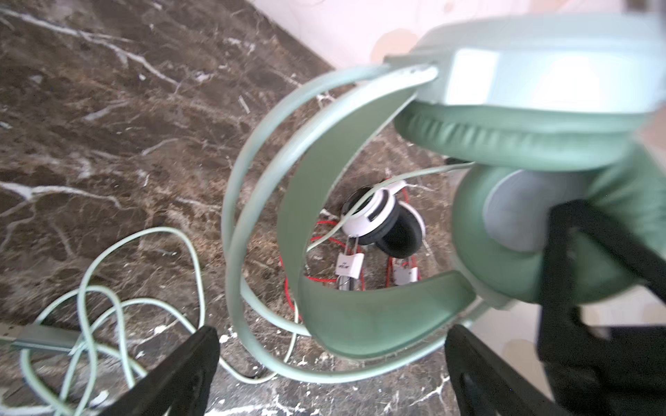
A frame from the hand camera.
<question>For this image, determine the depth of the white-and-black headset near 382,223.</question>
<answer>Around 34.4cm</answer>
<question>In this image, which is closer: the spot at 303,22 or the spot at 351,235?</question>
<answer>The spot at 351,235</answer>
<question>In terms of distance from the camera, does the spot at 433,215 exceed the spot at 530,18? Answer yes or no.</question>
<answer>Yes</answer>
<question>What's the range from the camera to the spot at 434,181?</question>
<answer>Around 67.6cm</answer>
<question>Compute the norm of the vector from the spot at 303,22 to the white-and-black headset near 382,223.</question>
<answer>Around 37.7cm</answer>
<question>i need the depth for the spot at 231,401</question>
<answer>Around 25.5cm</answer>
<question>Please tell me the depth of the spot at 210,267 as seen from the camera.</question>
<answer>Around 27.2cm</answer>
